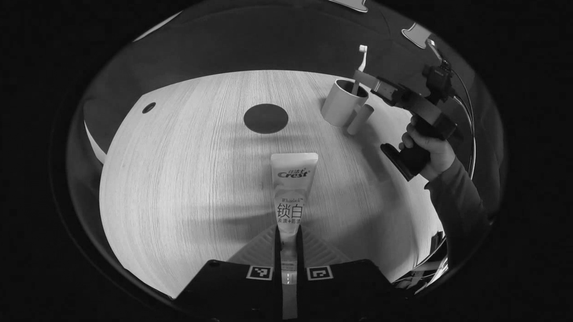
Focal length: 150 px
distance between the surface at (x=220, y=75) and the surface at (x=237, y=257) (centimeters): 59
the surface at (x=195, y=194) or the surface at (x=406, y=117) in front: surface at (x=195, y=194)
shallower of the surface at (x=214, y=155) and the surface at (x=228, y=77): surface at (x=214, y=155)
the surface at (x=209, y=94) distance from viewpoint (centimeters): 35
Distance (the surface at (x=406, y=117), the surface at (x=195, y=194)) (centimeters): 75
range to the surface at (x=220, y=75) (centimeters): 41
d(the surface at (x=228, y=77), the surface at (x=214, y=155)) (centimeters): 36
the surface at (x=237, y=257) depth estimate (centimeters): 8
